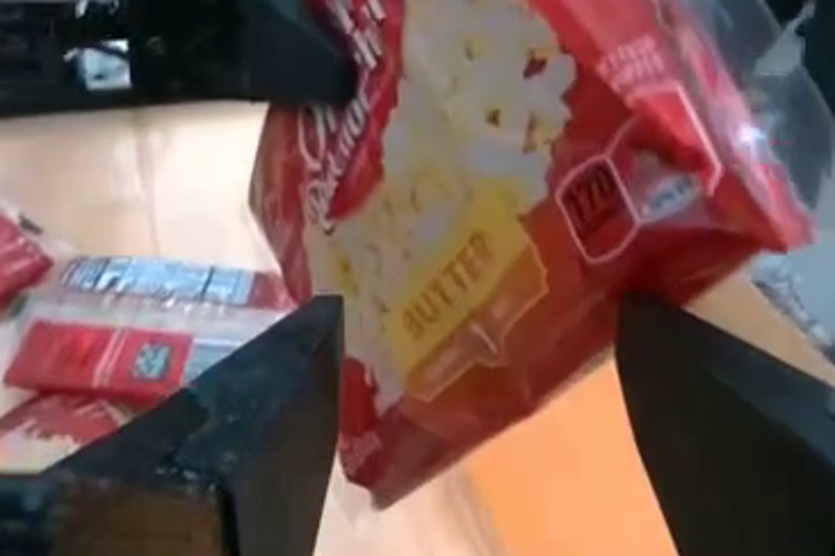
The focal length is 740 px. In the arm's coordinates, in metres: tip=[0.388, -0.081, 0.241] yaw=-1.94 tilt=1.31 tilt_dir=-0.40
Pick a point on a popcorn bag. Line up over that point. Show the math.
Popcorn bag: at (544, 172)
Going straight down, the gripper lands at: (450, 442)
Offset right in the image ≈ 0.007 m
Offset up in the image ≈ 0.011 m
Image right, in the arm's axes = (cos(yaw), sin(yaw)) = (cos(-1.94), sin(-1.94)) = (-0.361, -0.933)
Image up, in the arm's axes = (-sin(yaw), cos(yaw)) = (0.933, -0.361)
Move = offset right × image right + offset up × image up = 0.007 × (-0.361, -0.933) + 0.011 × (0.933, -0.361) = (0.008, -0.011) m
Goal = tip + move = (0.388, -0.081) + (0.008, -0.011) = (0.396, -0.092) m
Length of the move = √(0.008² + (-0.011)²) = 0.014 m
Lined up before the move (within 0.02 m)? 0.014 < 0.02, so yes
